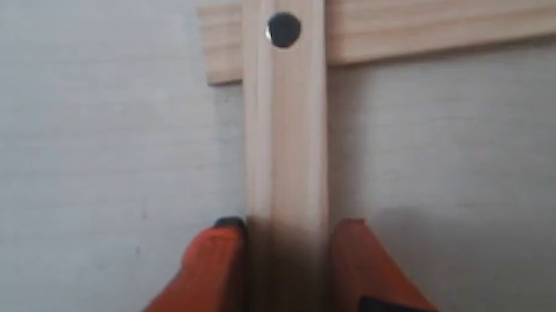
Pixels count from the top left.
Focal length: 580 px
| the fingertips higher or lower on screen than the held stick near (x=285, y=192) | lower |
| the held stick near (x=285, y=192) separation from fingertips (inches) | 0.8 |
